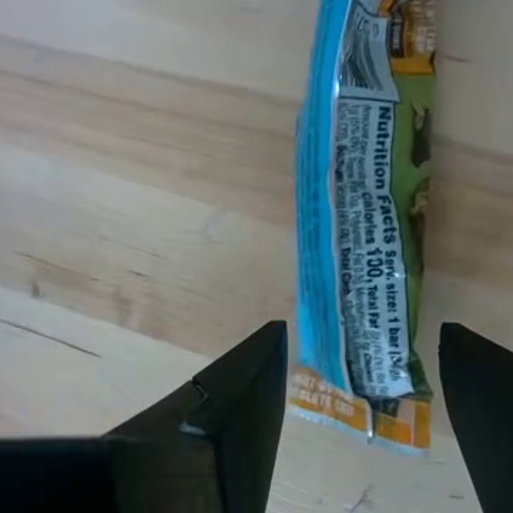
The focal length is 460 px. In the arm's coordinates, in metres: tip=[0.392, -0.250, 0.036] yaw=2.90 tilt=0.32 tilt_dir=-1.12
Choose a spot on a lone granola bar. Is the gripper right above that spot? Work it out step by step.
Lone granola bar: pixel (361, 242)
Going straight down, the gripper lands at: (364, 341)
Gap right in the picture ~ 0.000 m
Gap up in the picture ~ 0.024 m
Picture right, in the arm's axes = (cos(yaw), sin(yaw)) = (cos(2.90), sin(2.90)) = (-0.971, 0.239)
Picture up, in the arm's axes = (-sin(yaw), cos(yaw)) = (-0.239, -0.971)
Move = gap right * picture right + gap up * picture up = 0.000 * (-0.971, 0.239) + 0.024 * (-0.239, -0.971) = (-0.006, -0.023) m
New position = tip + move = (0.392, -0.250) + (-0.006, -0.023) = (0.386, -0.273) m
Length of the move = sqrt((-0.006)**2 + (-0.023)**2) = 0.024 m
Lined up (within 0.02 m)? 0.024 >= 0.02, so no
